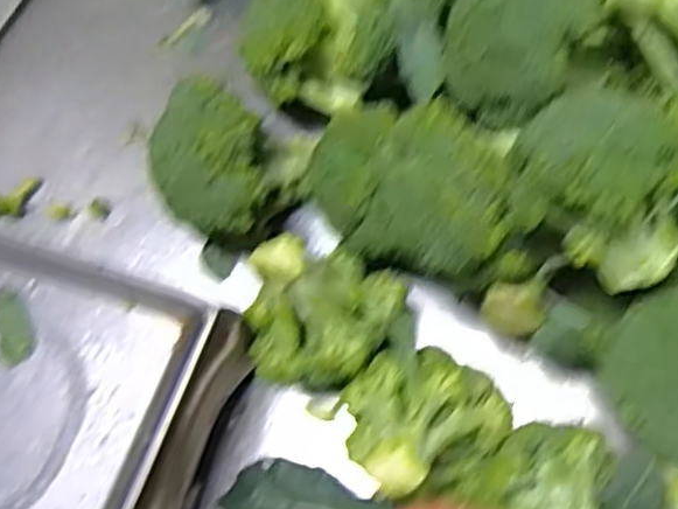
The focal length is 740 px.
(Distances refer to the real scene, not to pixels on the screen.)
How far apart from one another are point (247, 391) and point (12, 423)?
0.536ft

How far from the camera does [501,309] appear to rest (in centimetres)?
52.3

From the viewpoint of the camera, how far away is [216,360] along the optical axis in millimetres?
576

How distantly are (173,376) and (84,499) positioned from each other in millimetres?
94

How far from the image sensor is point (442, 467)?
0.514 metres

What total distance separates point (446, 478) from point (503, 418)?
0.059 m

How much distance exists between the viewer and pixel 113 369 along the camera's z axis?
55.6 centimetres

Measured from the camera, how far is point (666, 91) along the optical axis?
0.507 metres

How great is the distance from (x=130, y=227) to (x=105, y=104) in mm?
124

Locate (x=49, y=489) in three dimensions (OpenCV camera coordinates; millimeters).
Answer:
(-181, 157, 541)

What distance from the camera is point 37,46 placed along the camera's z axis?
2.578 feet

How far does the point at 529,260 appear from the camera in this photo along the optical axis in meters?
0.484

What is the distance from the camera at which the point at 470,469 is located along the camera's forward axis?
533mm

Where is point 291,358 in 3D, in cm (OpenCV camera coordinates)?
(-2.9, 7.9, 57.2)

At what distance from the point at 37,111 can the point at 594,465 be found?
586 millimetres

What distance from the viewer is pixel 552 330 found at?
0.519m

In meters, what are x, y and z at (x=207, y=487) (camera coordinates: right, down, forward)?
(-0.096, 0.186, 0.619)

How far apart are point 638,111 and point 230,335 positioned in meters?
0.340
